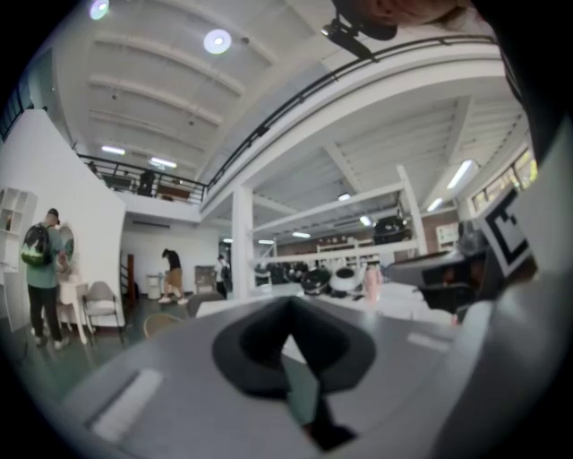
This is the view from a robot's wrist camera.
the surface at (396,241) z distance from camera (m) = 0.8
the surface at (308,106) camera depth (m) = 1.2
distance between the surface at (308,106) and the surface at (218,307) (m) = 2.2
